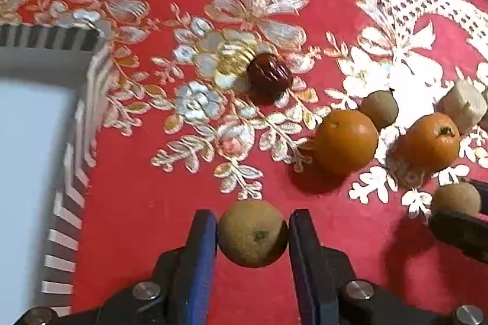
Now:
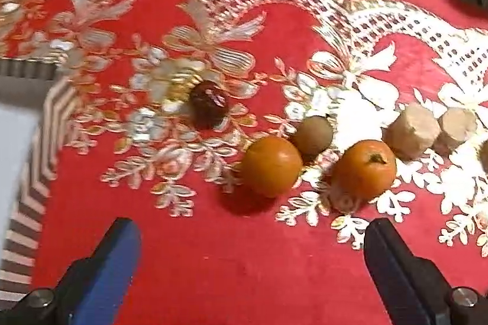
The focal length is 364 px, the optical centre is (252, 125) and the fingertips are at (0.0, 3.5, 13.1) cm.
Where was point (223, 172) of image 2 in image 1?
[290, 150]
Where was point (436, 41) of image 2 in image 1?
[467, 22]
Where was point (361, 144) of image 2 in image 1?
[429, 117]
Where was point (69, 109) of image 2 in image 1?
[107, 84]
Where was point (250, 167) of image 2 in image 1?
[328, 142]
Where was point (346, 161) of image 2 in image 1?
[414, 135]
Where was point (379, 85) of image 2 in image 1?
[426, 62]
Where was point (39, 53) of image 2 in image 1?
[64, 23]
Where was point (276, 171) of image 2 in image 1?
[356, 145]
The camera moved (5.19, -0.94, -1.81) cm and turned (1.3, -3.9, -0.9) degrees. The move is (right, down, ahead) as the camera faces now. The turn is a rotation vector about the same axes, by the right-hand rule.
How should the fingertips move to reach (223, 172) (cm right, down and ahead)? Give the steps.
Match in image 1: (290, 150)
Lens distortion: small
Without the rotation = (290, 150) rotated by (-1.3, 3.9, 0.9) degrees = (315, 159)
Shift in x = 315 - 223 = 92 px
Pixels from centre = 315 - 252 = 63 px
Depth = (focal length * move right - pixels from centre * move ahead) / shift = (364 * 5.19 - 63 * (-1.81)) / 92 = (1889.16 - (-114.03)) / 92 = 2003.19 / 92 = 21.8 cm
Right of the camera = (x - centre x) * depth / focal length = (223 - 252) * 21.8 / 364 = -1.7 cm
Down from the camera = (y - centre y) * depth / focal length = (172 - 125) * 21.8 / 364 = 2.8 cm
Offset = (right, down, depth) - fingertips = (-1.7, 2.8, 21.8) - (0.0, 3.5, 13.1) = (-1.7, -0.7, 8.7) cm
Would closing now pinch that exact spot? no
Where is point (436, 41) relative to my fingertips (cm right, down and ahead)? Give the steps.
Match in image 1: (467, 22)
Lens distortion: too large to triangulate
Depth ≈ 28.5 cm
Right of the camera ≈ 16.2 cm
Down from the camera ≈ -7.5 cm
Offset = (right, down, depth) - fingertips = (16.2, -7.5, 28.5) - (0.0, 3.5, 13.1) = (16.2, -11.0, 15.4) cm
Would closing now pinch that exact spot? no
